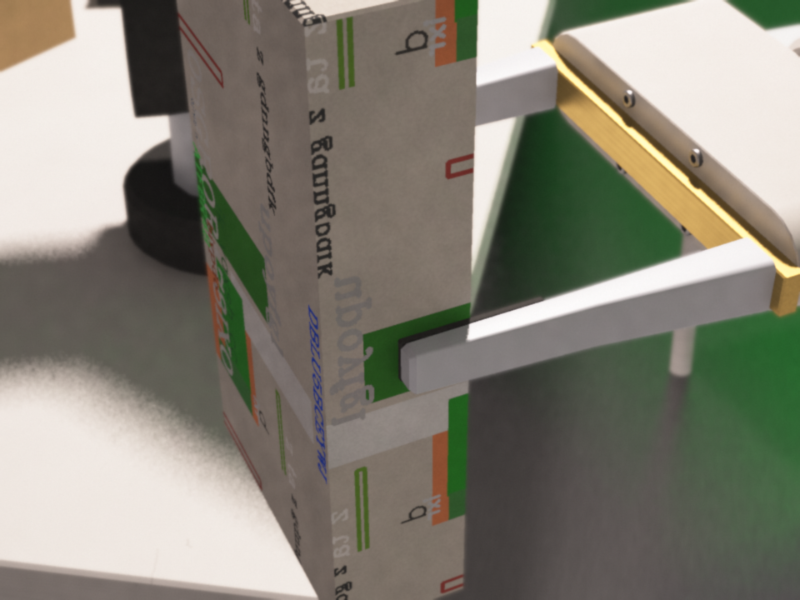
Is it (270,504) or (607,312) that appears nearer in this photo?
(607,312)

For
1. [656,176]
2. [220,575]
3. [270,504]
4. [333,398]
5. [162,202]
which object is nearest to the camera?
[333,398]

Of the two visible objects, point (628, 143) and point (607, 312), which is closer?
point (607, 312)

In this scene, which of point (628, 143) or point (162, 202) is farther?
point (162, 202)

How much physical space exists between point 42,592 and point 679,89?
0.37m

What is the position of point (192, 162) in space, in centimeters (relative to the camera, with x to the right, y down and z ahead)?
(-11.8, -7.8, 83.6)

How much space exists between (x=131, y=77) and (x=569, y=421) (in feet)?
3.96

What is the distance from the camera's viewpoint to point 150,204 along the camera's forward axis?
2.751 ft

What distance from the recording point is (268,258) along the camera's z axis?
35.9 cm

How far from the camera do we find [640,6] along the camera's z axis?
3184 mm

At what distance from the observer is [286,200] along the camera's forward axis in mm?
330

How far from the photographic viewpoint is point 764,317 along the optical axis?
2.10 metres

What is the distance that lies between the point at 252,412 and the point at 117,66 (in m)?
0.73

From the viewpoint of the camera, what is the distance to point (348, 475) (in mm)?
365

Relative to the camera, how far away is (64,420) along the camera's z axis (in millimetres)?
721

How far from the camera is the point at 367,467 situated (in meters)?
0.37

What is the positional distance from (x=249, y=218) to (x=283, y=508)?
96 mm

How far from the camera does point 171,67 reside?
30.69 inches

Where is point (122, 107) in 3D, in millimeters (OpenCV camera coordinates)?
(-195, -135, 1040)

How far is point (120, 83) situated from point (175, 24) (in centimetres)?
32.0

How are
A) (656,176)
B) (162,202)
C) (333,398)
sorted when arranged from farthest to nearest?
1. (162,202)
2. (656,176)
3. (333,398)

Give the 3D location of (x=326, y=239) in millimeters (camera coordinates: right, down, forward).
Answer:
(-16, -13, 318)

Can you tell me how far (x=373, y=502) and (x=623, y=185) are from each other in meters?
2.14
